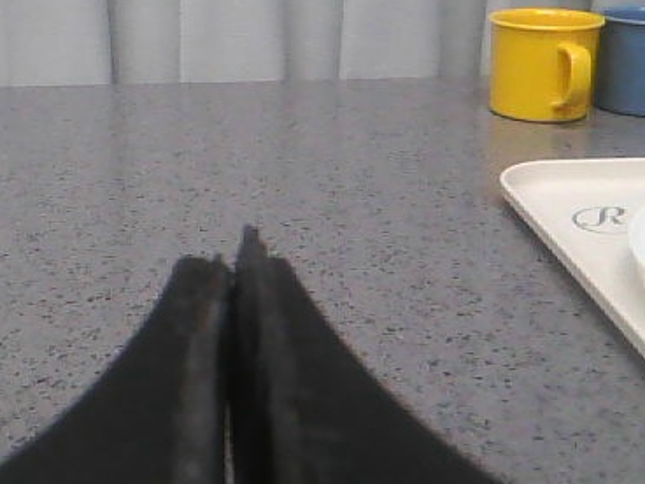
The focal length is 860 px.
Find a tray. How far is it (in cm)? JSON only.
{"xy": [579, 204], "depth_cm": 44.7}
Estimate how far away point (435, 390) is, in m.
0.295
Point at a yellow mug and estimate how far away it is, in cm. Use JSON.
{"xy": [544, 48], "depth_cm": 58.0}
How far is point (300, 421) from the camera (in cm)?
7.6
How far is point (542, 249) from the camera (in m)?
0.400
